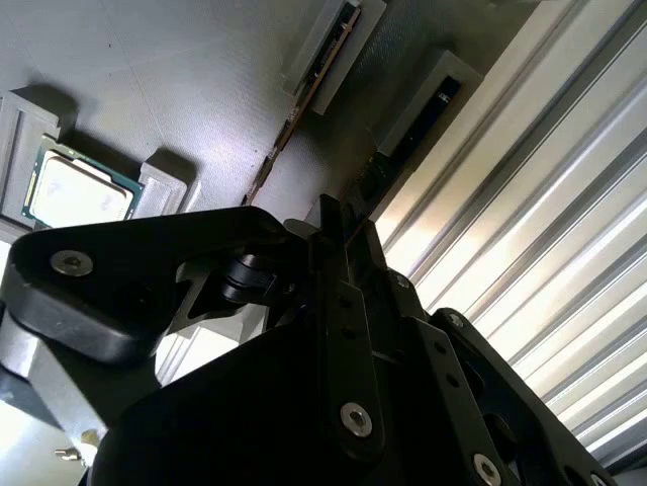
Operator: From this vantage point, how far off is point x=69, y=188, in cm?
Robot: 14.6 centimetres
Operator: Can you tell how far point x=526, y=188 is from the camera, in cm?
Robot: 16.6 centimetres
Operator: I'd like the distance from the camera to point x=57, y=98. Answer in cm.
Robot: 14.2 centimetres
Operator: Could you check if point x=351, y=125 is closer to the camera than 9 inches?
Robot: yes
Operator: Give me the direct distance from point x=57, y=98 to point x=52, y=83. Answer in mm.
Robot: 5 millimetres
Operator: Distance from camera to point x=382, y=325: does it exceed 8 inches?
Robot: no
